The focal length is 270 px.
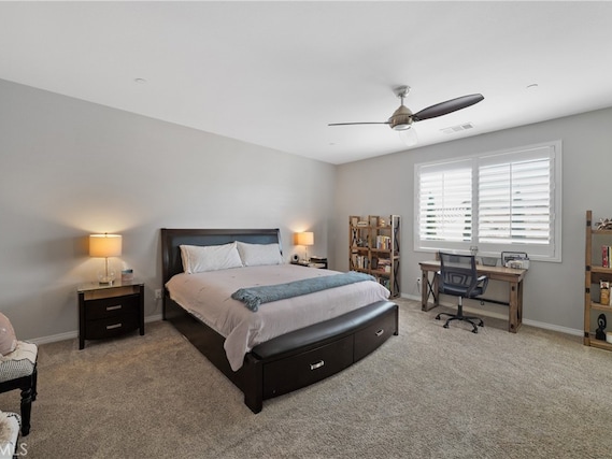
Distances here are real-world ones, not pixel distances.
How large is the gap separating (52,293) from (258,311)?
8.47 feet

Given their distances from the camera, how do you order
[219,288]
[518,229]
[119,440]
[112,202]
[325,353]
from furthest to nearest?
[518,229] > [112,202] > [219,288] > [325,353] > [119,440]

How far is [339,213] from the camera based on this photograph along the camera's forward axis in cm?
631

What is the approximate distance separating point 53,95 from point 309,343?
149 inches

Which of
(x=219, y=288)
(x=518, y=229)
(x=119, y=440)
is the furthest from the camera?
(x=518, y=229)

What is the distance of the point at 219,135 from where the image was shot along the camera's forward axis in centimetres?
434

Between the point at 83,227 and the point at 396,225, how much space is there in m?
4.74

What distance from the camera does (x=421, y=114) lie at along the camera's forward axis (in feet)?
8.54

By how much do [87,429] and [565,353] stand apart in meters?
4.34

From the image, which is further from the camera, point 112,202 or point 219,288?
point 112,202

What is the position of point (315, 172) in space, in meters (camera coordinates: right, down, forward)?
(0.20, -1.24, 5.94)

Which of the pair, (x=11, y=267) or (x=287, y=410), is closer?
(x=287, y=410)

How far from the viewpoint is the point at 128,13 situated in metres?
1.84

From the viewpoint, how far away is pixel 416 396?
2.19 m

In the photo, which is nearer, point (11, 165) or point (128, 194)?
point (11, 165)

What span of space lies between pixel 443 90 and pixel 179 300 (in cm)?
374

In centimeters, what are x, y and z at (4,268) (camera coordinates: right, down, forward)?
(-308, 39, 269)

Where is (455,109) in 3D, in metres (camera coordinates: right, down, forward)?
(1.30, -1.06, 2.45)

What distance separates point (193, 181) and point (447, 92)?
3.47 metres

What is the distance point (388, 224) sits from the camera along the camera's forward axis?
5.11m

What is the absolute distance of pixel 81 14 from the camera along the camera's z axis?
6.04 ft

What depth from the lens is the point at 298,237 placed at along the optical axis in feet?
17.8

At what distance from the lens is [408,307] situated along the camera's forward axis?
4.49 metres
